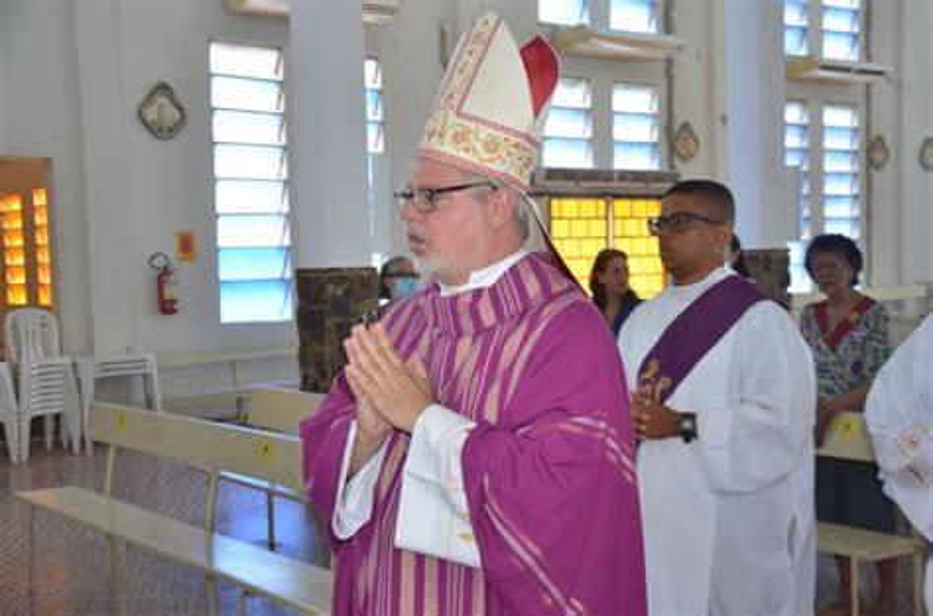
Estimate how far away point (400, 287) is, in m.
6.676
